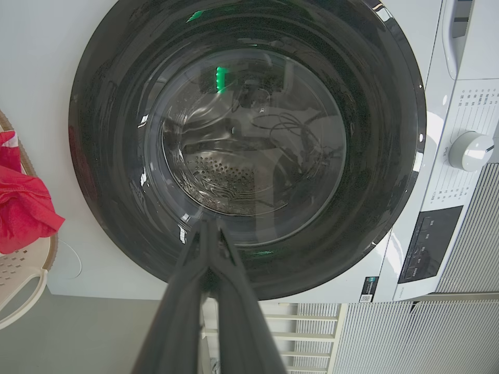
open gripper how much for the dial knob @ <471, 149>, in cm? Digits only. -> 4.9
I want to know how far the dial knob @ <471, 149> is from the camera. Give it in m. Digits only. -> 0.298
